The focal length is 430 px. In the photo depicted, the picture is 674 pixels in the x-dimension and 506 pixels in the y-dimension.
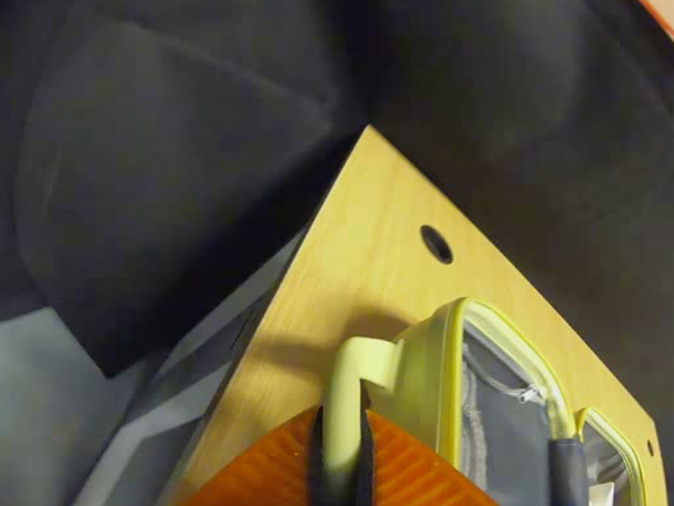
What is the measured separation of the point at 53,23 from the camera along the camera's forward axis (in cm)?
30.3

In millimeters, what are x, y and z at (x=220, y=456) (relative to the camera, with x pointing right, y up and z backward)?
(-53, -105, -165)

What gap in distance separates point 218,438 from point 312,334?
11.1 centimetres

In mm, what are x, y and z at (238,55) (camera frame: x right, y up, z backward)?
(-118, 264, -438)

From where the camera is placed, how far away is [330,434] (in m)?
0.118

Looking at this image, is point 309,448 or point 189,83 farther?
point 189,83

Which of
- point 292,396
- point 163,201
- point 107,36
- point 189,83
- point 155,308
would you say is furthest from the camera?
point 155,308

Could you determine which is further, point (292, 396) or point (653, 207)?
point (653, 207)

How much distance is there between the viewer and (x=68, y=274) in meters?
0.588

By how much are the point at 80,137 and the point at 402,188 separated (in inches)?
16.49

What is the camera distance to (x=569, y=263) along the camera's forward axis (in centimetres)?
60.1

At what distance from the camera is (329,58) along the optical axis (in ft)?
1.560

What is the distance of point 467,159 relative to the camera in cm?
54.1

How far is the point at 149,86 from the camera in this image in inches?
16.70

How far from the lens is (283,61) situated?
0.463m

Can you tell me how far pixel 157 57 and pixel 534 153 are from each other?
0.484m

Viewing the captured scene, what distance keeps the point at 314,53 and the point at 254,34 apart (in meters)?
0.081

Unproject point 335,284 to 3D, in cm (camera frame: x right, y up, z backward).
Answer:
(-0.1, -2.8, -32.5)

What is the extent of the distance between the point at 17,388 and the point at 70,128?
60.5 centimetres

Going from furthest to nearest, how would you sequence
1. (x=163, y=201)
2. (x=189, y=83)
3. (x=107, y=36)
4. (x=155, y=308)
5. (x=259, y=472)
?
(x=155, y=308), (x=163, y=201), (x=189, y=83), (x=107, y=36), (x=259, y=472)

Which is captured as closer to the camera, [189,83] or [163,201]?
[189,83]

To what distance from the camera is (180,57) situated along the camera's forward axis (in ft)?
1.356

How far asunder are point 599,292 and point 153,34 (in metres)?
0.781
